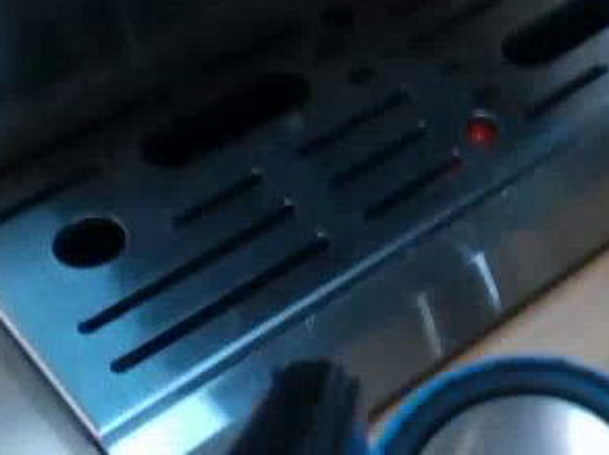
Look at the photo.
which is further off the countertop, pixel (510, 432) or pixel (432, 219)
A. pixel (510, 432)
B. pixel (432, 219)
A
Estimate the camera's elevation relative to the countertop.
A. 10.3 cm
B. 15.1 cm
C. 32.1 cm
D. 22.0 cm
C
